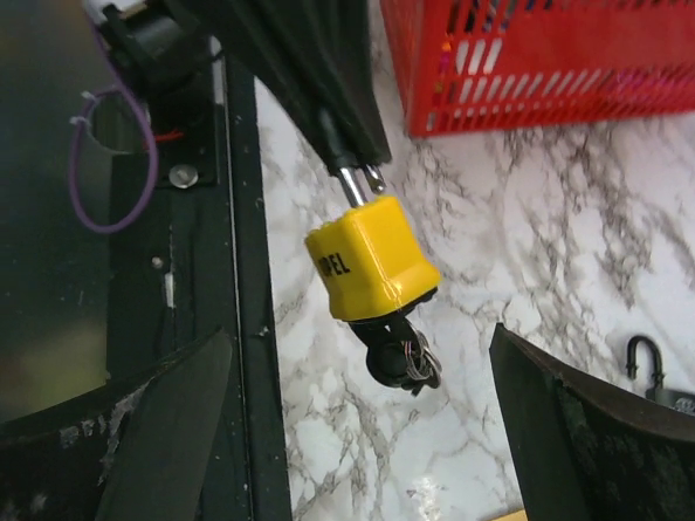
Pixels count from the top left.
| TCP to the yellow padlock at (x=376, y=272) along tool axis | 16 mm |
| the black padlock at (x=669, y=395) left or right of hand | Right |
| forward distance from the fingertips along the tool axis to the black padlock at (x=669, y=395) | 119 mm |
